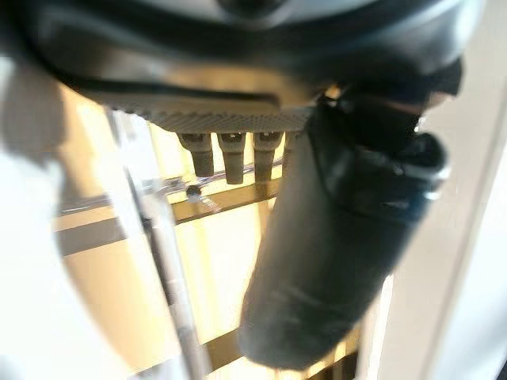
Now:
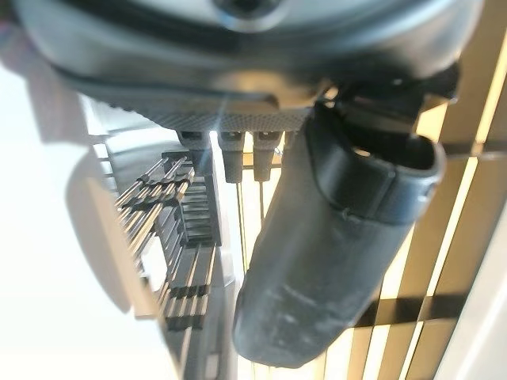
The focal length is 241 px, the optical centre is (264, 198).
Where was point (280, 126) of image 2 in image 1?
on the gripper
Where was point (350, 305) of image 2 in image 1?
on the gripper
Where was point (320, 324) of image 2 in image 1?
moved
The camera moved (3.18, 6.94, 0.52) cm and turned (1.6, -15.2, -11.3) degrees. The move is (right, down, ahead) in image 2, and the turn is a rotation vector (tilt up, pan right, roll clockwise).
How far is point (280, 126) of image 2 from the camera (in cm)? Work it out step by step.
Match in image 1: it moves with the camera, so can't triangulate
Depth by eye ≈ 7.8 cm
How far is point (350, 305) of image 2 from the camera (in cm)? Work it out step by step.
Match in image 1: it moves with the camera, so can't triangulate
Depth by eye ≈ 6.8 cm
